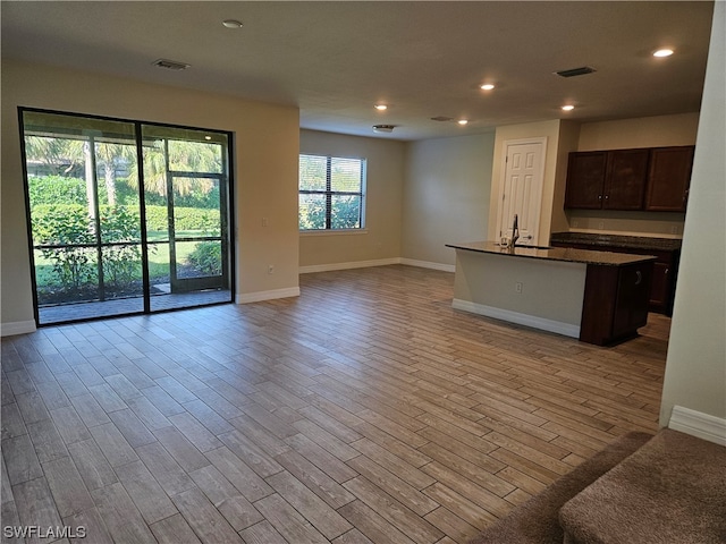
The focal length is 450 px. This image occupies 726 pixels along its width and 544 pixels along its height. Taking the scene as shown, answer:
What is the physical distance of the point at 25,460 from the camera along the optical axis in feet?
7.74

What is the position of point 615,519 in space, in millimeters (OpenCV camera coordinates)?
(886, 870, 1579)

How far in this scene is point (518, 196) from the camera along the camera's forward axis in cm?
710

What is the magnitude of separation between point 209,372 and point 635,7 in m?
3.86

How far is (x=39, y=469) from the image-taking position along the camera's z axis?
7.50 ft

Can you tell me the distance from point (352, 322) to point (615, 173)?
4360 millimetres

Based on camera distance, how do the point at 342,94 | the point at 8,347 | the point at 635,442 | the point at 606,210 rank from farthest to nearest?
the point at 606,210, the point at 342,94, the point at 8,347, the point at 635,442

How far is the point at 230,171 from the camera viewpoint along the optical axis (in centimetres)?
577

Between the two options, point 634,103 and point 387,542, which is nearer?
point 387,542

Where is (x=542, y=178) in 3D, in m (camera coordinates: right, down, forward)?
(2.70, -1.41, 6.76)

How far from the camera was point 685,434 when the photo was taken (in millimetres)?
2125

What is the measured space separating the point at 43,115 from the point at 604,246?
22.3 ft

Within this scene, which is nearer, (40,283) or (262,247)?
(40,283)

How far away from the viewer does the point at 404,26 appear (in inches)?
121

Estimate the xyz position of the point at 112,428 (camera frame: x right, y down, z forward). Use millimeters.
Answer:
(-1506, 946, 2709)

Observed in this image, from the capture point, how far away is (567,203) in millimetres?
6875

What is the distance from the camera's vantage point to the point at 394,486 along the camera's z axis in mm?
2227

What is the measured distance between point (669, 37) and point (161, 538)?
4.30m

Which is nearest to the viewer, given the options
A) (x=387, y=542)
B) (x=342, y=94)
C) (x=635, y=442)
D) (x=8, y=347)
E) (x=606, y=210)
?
(x=387, y=542)

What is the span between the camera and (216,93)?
5344 mm

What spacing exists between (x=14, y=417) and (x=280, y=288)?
3813 mm

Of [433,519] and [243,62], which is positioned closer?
[433,519]

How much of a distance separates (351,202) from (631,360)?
6.06 m
